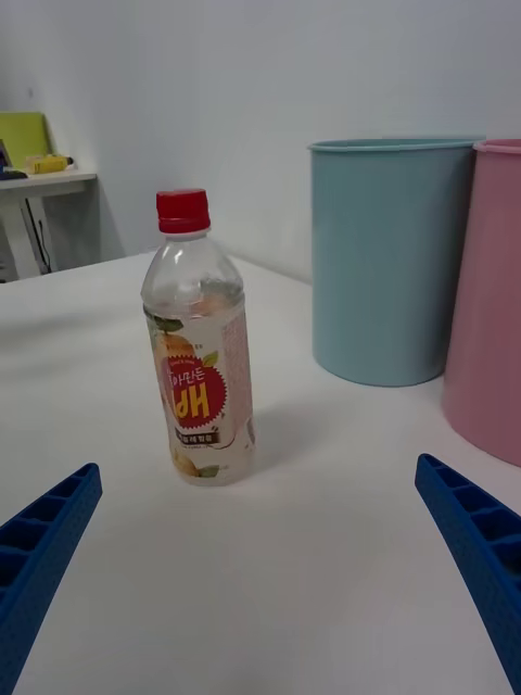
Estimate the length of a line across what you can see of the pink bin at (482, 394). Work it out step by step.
Real size ~ 22.8 cm
Edges: (481, 142), (481, 449)
Size in pixels = 449 - 142 = 307 px
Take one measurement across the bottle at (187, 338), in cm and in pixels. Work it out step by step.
Real size ~ 6.3 cm
Edges: (151, 343), (246, 332)
Size in pixels = sqrt((246 - 151)**2 + (343 - 332)**2) = 96 px
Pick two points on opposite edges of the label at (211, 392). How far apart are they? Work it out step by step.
Real size ~ 6.2 cm
Edges: (162, 397), (250, 389)
Size in pixels = sqrt((250 - 162)**2 + (397 - 389)**2) = 88 px
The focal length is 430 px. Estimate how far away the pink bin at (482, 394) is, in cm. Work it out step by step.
Depth = focal length * real size / size in pixels = 430 * 22.8 / 307 = 31.9 cm
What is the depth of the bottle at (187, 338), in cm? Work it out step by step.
Depth = focal length * real size / size in pixels = 430 * 6.3 / 96 = 28.2 cm
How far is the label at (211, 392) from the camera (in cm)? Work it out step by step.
Depth = focal length * real size / size in pixels = 430 * 6.2 / 88 = 30.3 cm
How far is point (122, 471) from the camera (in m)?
0.343
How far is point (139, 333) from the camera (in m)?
0.574
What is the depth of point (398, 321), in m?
0.393
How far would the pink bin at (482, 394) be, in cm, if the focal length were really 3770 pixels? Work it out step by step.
Depth = focal length * real size / size in pixels = 3770 * 22.8 / 307 = 280.0 cm
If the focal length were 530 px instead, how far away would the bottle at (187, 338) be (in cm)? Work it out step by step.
Depth = focal length * real size / size in pixels = 530 * 6.3 / 96 = 34.8 cm
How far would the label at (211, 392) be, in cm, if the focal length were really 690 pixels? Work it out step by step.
Depth = focal length * real size / size in pixels = 690 * 6.2 / 88 = 48.6 cm
